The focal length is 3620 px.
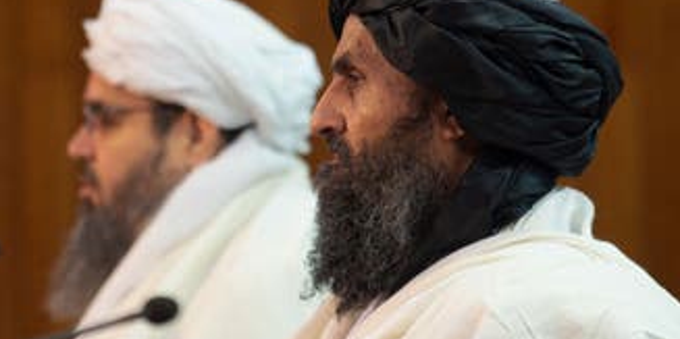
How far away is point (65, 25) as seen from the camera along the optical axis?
11.7 meters

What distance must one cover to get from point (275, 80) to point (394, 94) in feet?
9.42

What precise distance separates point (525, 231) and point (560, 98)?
8.5 inches

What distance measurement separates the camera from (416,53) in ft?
17.4

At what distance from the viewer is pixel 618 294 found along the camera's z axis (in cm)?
472

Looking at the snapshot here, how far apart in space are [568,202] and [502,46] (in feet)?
0.93

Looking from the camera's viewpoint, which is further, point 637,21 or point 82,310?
point 637,21

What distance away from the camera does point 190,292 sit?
775cm

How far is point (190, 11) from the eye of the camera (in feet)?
27.6

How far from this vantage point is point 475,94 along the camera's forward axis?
5167 mm

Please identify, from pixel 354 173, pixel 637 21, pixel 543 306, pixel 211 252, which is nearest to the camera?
pixel 543 306

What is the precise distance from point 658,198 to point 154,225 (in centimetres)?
362

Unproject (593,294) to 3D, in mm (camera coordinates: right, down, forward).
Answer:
(328, 162, 4682)

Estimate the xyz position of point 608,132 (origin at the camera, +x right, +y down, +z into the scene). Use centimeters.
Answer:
(84, -12, 1136)

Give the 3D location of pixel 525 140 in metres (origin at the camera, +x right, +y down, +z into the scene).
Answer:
(0.26, -0.04, 5.18)

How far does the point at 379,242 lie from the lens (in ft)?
17.4

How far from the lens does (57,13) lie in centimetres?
1169

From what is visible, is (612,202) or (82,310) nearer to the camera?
(82,310)

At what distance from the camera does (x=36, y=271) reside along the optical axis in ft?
38.4

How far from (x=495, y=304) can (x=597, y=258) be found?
1.13 feet

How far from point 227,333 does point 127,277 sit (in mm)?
729

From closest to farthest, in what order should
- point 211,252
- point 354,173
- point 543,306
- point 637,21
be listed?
point 543,306, point 354,173, point 211,252, point 637,21

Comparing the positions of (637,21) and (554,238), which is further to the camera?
(637,21)
